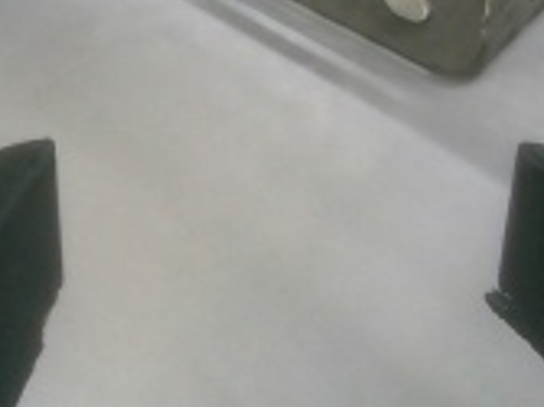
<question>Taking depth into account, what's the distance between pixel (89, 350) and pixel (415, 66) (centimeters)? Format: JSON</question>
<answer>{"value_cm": 14.9}</answer>
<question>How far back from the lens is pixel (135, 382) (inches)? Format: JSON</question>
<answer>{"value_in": 7.8}</answer>
